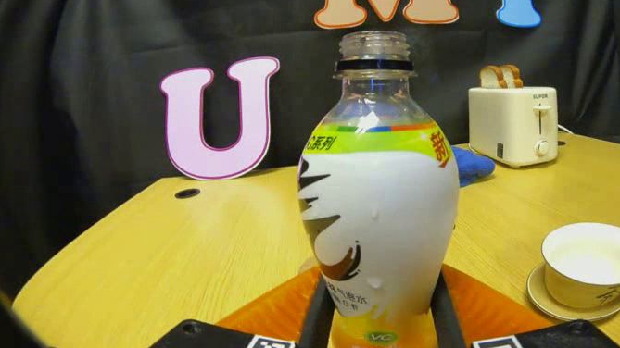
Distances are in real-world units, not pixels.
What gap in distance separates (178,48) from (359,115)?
2.260ft

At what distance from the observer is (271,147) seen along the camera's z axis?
2.235ft

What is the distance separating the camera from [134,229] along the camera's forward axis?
415mm

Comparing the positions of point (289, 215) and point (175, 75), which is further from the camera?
point (175, 75)

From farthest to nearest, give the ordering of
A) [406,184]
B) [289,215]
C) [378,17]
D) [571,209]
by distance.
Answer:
1. [378,17]
2. [289,215]
3. [571,209]
4. [406,184]

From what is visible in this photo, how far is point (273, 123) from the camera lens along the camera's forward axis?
66.4 cm

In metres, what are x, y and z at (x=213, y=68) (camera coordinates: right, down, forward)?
(-0.236, -0.265, 0.626)

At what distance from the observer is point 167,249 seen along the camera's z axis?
1.142 feet

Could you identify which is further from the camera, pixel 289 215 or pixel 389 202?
pixel 289 215

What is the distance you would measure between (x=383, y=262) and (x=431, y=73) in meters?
0.654

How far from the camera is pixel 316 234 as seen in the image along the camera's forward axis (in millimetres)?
102

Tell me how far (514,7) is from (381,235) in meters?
0.851

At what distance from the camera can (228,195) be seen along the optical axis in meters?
0.539

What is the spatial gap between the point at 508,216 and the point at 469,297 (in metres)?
0.260

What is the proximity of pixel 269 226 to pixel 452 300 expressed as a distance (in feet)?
1.048

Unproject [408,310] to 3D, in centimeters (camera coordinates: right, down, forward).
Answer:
(3.6, 6.4, 10.4)

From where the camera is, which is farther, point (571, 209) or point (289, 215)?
point (289, 215)

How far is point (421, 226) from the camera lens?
8.7cm

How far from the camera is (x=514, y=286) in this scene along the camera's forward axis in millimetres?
184

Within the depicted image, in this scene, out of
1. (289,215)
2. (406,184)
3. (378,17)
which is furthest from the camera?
(378,17)

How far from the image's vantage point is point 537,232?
243 mm

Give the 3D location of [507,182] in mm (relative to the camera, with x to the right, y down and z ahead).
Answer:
(302, 24, 387)

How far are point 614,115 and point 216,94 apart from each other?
1.151 m
